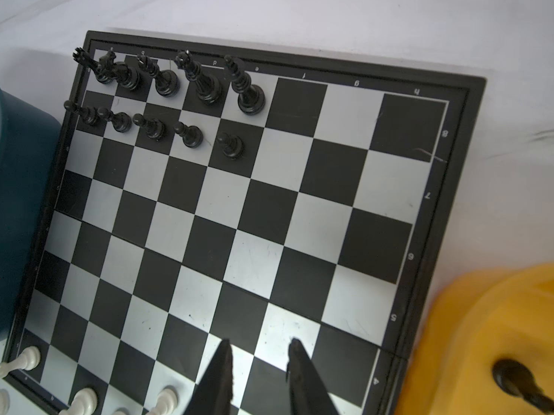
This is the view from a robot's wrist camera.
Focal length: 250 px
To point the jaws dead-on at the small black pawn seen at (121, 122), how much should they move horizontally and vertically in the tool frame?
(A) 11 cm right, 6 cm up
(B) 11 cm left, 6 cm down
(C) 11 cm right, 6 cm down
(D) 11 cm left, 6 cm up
D
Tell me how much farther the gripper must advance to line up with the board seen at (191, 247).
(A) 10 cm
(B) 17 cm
A
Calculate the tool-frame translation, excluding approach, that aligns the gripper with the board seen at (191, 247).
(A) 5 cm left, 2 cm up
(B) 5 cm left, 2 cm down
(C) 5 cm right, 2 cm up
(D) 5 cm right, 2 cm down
B
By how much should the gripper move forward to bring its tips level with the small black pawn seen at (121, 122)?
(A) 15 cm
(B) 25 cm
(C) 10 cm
A
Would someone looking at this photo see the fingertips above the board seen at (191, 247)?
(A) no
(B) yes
A
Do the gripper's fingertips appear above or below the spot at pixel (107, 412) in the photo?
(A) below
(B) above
B
